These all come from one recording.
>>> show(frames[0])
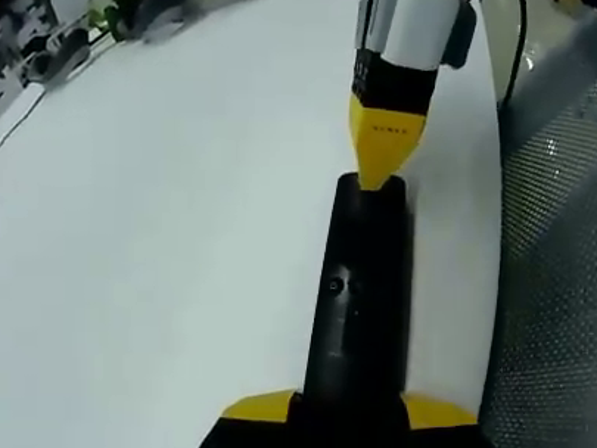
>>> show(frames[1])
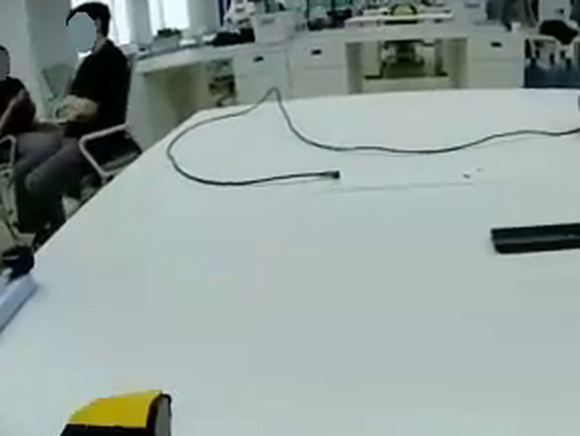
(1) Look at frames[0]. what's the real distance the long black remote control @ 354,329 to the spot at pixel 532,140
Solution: 0.164 meters
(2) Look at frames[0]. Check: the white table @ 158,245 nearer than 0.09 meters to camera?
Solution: no
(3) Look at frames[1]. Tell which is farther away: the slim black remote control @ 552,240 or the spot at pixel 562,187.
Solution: the spot at pixel 562,187
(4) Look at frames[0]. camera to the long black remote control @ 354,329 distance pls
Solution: 0.107 meters
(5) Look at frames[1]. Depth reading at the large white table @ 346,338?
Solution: 0.362 meters
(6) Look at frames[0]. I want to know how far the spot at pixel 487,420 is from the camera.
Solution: 0.102 meters
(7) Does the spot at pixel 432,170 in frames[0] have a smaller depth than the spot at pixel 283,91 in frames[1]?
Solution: yes
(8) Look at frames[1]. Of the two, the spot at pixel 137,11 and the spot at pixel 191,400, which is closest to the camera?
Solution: the spot at pixel 191,400
